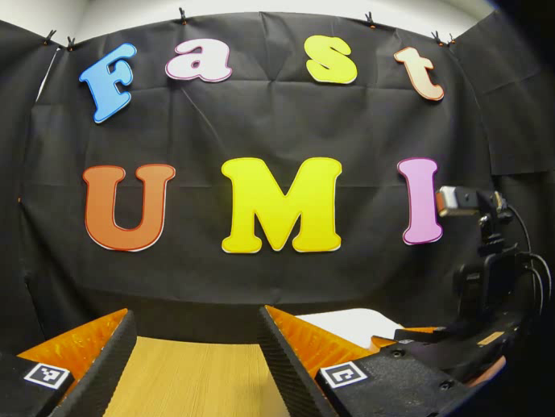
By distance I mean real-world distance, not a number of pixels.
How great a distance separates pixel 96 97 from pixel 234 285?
2.564 ft

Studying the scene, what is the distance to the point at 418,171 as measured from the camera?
725mm

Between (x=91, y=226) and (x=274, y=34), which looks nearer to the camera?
(x=91, y=226)

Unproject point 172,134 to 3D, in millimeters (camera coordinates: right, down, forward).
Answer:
(-285, -240, 652)

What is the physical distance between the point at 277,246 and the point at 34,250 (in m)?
0.730

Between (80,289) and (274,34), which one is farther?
(274,34)

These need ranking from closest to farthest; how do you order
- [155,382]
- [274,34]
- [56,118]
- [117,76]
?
[155,382] → [56,118] → [117,76] → [274,34]

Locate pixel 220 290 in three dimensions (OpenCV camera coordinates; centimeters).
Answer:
(-14.3, 25.1, 64.5)

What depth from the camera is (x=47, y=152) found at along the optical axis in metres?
0.517

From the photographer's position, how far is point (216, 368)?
19.81 inches

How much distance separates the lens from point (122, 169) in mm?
612

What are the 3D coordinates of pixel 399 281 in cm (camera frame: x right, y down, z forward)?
(39.5, 24.9, 71.4)

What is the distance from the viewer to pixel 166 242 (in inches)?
24.59

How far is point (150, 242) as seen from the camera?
0.616 meters

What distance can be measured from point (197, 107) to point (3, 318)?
935mm

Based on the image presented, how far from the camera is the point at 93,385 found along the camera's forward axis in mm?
51

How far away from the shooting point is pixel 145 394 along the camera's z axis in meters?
0.344

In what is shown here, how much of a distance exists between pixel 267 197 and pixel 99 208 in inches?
18.55

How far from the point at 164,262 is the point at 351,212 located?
543 millimetres

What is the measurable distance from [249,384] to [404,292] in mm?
547

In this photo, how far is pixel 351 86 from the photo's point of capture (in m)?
0.752

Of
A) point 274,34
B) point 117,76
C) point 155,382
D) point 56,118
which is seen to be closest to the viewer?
point 155,382
